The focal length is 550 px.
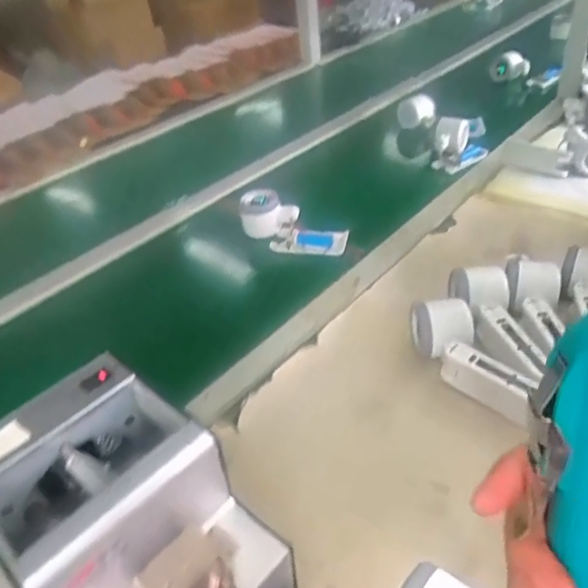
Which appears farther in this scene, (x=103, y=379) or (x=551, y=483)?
(x=103, y=379)

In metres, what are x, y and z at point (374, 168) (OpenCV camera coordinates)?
(0.166, -0.261, 1.132)

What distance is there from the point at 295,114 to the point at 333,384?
1.292 metres

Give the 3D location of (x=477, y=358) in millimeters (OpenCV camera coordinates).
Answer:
(167, 59, 499)

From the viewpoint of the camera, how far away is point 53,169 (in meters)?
1.141

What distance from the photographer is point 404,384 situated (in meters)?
0.553

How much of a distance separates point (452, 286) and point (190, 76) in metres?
0.974

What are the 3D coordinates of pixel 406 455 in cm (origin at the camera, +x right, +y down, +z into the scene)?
(10.0, 14.3, 48.5)

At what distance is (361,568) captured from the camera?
0.407 meters

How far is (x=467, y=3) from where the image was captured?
1.729m

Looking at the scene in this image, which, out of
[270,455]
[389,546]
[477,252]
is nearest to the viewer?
[389,546]

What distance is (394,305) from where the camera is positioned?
2.159 ft

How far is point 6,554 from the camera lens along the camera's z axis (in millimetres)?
286

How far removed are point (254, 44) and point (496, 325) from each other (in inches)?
47.37

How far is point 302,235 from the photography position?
2.425ft

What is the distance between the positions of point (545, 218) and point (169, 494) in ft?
2.058

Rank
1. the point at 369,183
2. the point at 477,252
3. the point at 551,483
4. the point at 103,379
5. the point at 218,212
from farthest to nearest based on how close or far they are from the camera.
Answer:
the point at 369,183 → the point at 218,212 → the point at 477,252 → the point at 103,379 → the point at 551,483

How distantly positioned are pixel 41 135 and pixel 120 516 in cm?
97.3

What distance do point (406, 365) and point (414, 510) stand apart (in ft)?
0.544

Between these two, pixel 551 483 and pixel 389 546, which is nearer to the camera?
pixel 551 483

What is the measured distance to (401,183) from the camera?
1135mm

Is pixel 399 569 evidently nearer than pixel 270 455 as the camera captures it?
Yes

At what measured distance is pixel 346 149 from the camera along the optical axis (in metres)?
1.121
